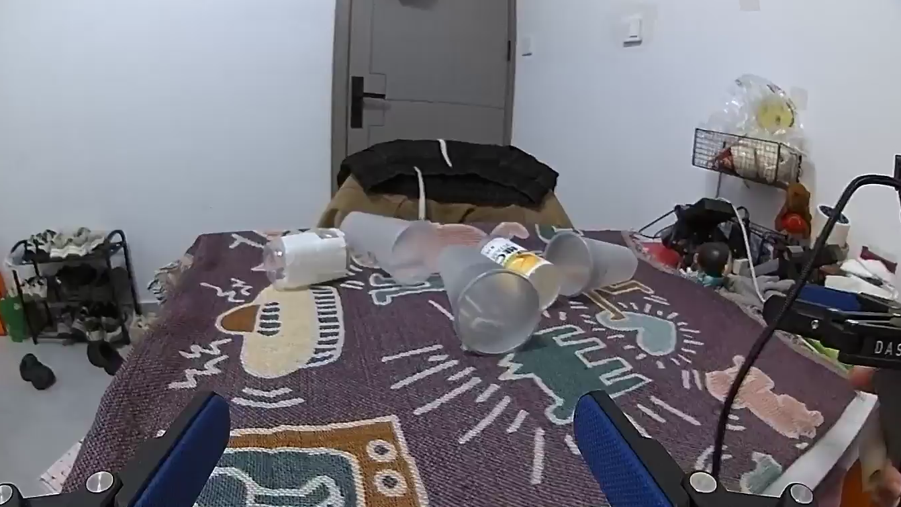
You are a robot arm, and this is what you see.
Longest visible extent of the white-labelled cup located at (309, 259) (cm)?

~11.4 cm

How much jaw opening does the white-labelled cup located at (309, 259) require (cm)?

~7.3 cm

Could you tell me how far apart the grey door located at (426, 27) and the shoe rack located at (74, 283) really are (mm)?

~2048 mm

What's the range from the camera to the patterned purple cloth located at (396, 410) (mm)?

~314 mm

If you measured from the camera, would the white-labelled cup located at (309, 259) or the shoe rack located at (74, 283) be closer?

The white-labelled cup

